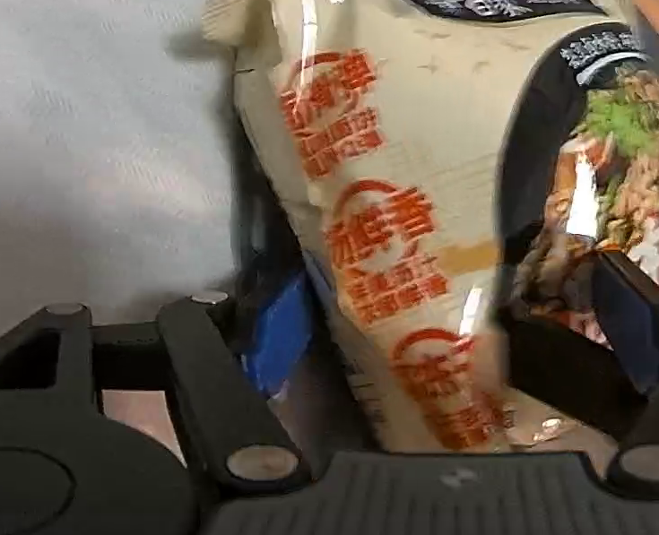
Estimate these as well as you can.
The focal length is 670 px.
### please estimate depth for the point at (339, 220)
about 0.132 metres

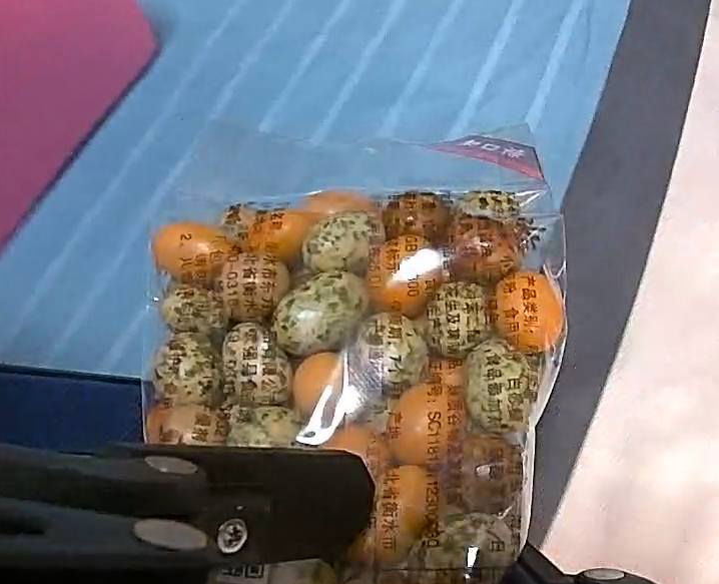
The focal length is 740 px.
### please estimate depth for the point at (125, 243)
about 0.264 metres

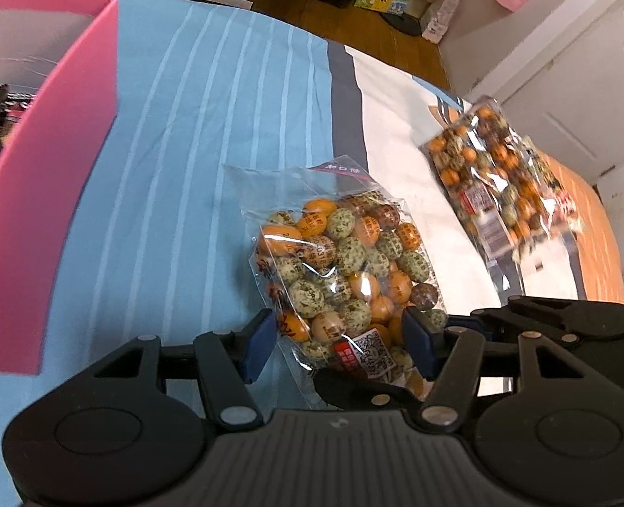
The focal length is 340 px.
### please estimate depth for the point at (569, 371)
about 0.065 metres

